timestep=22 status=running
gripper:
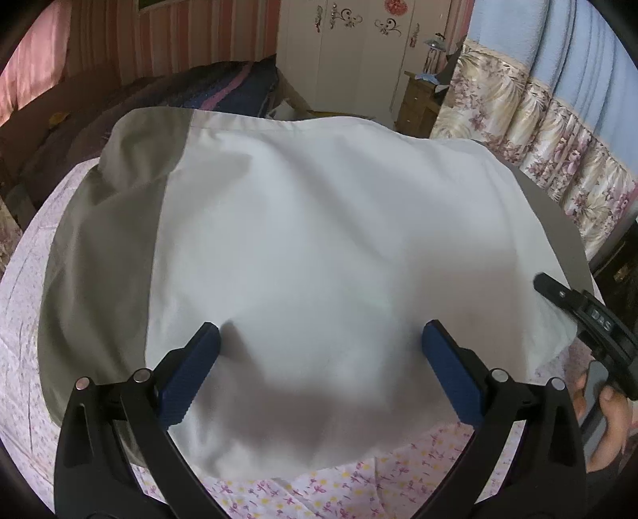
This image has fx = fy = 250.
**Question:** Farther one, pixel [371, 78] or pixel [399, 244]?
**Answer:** pixel [371, 78]

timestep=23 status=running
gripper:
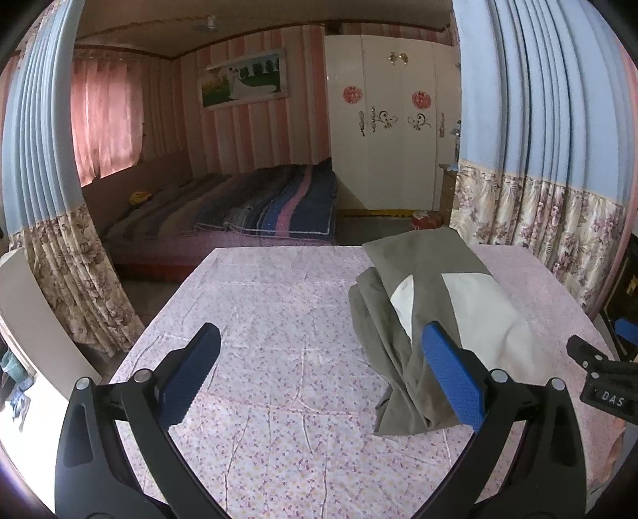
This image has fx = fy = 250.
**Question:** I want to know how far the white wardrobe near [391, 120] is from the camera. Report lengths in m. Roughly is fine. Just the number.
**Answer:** 2.31

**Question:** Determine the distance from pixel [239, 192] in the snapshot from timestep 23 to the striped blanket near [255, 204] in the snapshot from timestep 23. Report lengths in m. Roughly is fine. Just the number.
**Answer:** 0.48

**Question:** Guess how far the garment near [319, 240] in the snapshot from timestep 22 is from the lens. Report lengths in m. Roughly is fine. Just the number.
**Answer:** 0.15

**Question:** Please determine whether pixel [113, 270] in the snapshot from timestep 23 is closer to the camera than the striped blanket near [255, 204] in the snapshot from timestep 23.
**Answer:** Yes.

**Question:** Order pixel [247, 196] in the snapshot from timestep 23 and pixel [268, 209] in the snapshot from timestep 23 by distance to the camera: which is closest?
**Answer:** pixel [268, 209] in the snapshot from timestep 23

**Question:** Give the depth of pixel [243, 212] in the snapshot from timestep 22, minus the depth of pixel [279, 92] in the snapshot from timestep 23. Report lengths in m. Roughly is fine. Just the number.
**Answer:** -2.54

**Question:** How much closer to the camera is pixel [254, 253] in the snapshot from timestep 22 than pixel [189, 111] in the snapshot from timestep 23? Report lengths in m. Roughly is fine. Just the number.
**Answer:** 2.67

